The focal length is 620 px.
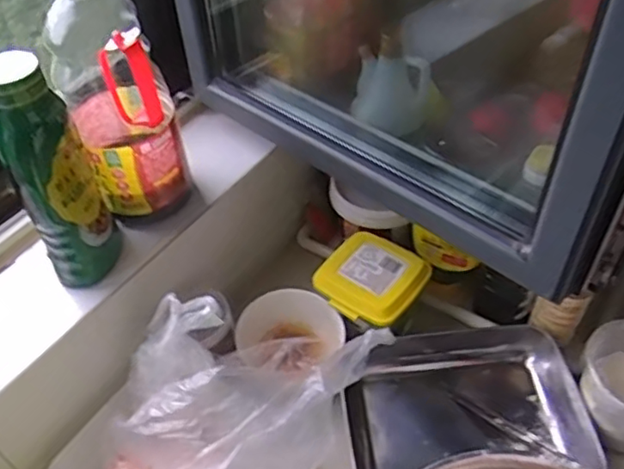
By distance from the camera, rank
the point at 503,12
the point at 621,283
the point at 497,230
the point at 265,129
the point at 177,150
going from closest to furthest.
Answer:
1. the point at 497,230
2. the point at 177,150
3. the point at 265,129
4. the point at 621,283
5. the point at 503,12

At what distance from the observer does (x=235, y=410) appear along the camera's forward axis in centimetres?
55.7

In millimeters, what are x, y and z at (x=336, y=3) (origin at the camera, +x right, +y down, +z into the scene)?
(31, -297, 807)

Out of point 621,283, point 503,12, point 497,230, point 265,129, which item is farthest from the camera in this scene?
point 503,12

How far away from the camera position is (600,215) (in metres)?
0.554

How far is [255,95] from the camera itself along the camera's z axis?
2.563 ft

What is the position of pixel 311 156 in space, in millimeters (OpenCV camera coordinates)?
(-1, -91, 731)

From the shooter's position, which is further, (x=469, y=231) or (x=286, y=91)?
(x=286, y=91)

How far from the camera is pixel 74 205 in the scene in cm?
61.9

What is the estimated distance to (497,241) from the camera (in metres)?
0.598

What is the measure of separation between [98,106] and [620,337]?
0.657 m

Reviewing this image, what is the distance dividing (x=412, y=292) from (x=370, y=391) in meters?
0.136

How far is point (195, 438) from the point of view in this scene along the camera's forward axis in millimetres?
560

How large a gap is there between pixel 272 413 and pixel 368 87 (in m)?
0.398

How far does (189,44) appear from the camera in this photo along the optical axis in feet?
2.532

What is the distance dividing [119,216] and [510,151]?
0.520 meters

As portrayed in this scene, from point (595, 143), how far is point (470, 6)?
723 millimetres

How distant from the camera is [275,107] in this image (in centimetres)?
76.5

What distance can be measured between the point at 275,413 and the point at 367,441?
191 mm

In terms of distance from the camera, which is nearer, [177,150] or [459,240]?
[459,240]

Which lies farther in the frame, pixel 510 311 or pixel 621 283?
pixel 621 283

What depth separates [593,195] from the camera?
0.537m

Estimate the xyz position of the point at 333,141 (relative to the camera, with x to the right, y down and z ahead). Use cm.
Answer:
(2.5, -10.6, 71.6)
